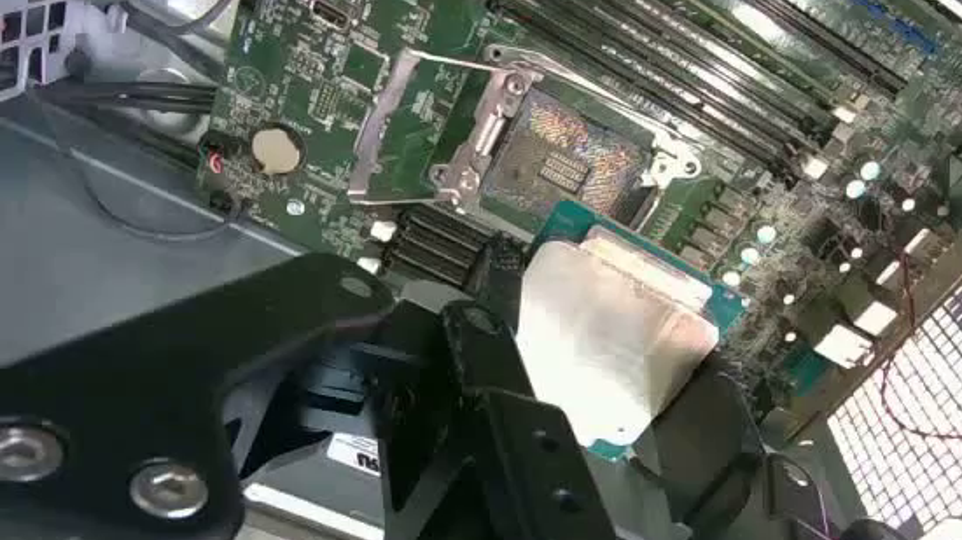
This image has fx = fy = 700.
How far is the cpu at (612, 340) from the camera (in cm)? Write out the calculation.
Real size ≈ 4.1 cm
Endpoints: (521, 283), (683, 384)
Size in the image = √((683 − 521)² + (384 − 283)²) = 191 px
Distance from the camera = focal length × real size / size in the image = 700 × 4.1 / 191 = 15.0 cm
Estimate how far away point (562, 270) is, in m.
0.14
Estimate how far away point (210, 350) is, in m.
0.08
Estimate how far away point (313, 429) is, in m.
0.10
